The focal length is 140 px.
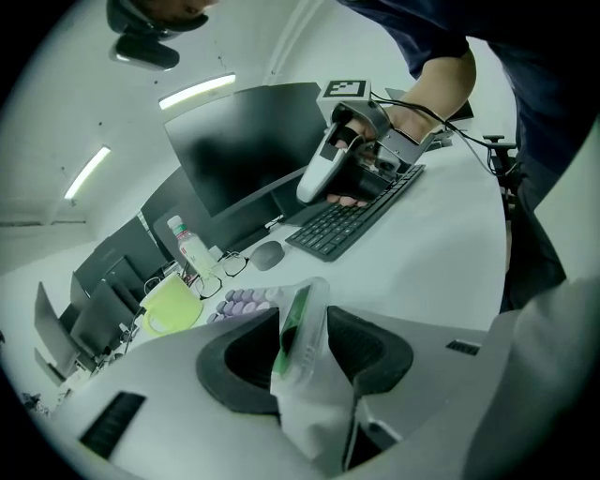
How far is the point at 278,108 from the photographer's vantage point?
0.33m

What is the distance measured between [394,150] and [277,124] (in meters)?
0.36

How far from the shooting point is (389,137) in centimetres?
12.4

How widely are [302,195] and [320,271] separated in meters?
0.10

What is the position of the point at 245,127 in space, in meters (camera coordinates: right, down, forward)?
(-0.149, -0.296, 0.305)

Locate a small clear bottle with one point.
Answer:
(192,248)

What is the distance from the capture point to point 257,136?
32.1 cm

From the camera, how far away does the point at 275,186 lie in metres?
0.36

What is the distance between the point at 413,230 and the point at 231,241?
0.52 meters

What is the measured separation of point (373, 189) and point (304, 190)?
0.09 metres

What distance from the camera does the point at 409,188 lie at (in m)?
0.24

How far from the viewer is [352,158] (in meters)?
0.16

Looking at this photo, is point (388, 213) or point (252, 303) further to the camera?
point (388, 213)

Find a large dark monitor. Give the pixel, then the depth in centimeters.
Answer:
(245,141), 31.1 centimeters

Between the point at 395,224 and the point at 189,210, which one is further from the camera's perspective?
the point at 189,210

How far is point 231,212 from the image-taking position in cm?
31.9

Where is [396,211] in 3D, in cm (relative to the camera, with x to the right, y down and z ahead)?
(15.2, -4.4, 20.0)

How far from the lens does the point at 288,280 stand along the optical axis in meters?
0.19

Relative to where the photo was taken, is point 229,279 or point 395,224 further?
point 229,279

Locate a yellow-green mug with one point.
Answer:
(172, 305)
